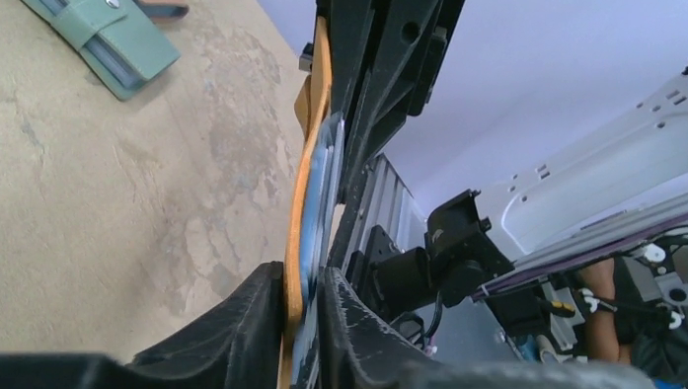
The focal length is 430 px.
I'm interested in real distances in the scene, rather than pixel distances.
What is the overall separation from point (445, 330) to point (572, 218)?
11.60 inches

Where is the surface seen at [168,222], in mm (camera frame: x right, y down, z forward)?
(-121, 19, 285)

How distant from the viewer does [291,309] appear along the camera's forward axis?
12.1cm

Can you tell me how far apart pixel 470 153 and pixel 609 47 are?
0.756ft

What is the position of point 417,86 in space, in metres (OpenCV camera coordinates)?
(0.040, -0.059, 0.237)

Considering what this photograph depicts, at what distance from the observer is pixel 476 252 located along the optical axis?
15.90 inches

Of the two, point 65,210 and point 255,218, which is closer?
point 65,210

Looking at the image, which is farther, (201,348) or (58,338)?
(58,338)

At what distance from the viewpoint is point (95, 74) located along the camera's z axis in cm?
28.8

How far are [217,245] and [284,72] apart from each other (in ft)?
1.048

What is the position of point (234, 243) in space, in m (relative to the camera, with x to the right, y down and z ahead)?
(-0.087, 0.039, 0.333)

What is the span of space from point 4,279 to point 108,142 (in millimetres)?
112

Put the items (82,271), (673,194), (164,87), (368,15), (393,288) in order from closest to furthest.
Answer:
(368,15), (82,271), (164,87), (393,288), (673,194)

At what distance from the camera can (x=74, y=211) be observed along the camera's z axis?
9.12 inches

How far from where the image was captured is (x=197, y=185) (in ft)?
1.073

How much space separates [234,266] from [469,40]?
48.2cm

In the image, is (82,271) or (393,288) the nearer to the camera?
(82,271)

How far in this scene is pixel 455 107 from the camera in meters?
0.670

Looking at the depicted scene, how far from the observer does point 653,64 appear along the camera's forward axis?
59.2cm

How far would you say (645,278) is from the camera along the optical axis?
77.2 centimetres

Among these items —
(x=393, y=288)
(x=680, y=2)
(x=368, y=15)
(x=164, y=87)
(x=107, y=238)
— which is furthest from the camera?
(x=680, y=2)

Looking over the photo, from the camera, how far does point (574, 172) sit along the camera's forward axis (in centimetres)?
35.7

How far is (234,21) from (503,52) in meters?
0.375
